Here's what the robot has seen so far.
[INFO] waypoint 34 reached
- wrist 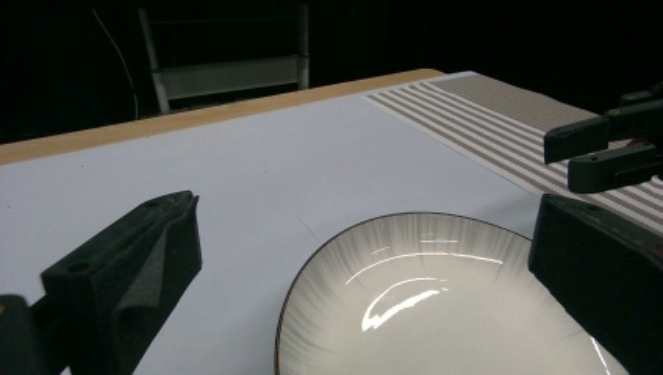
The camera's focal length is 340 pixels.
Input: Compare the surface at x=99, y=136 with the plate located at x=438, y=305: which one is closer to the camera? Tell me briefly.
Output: That's the plate located at x=438, y=305.
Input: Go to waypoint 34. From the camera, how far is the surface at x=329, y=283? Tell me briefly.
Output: 19.8cm, roughly.
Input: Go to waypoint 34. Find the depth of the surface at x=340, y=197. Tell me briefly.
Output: Roughly 31.9cm from the viewpoint.
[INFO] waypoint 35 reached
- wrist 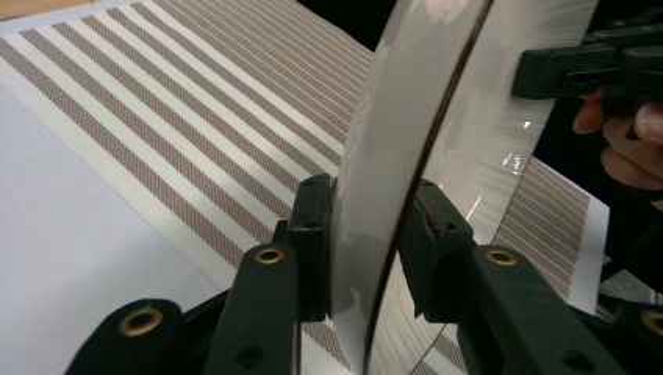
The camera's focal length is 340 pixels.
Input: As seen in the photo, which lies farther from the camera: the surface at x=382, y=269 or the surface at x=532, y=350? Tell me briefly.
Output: It would be the surface at x=382, y=269.
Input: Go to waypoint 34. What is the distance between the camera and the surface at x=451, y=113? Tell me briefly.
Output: Somewhere near 49.5cm.
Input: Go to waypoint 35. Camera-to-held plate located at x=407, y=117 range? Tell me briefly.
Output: Approximately 6.0cm.
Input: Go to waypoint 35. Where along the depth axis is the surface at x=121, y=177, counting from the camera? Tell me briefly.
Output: Its depth is about 21.7cm.
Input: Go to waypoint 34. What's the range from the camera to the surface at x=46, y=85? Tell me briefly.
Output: 133.1cm from the camera.
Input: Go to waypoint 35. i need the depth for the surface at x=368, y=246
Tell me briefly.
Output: Maybe 6.8cm.
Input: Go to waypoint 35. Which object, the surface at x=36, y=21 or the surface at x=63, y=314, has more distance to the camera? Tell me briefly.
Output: The more distant is the surface at x=36, y=21.
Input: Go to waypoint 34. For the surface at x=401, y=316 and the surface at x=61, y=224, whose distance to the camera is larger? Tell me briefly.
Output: The surface at x=61, y=224 is the farther one.
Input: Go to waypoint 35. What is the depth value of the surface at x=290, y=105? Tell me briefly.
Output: Depth: 29.6cm.
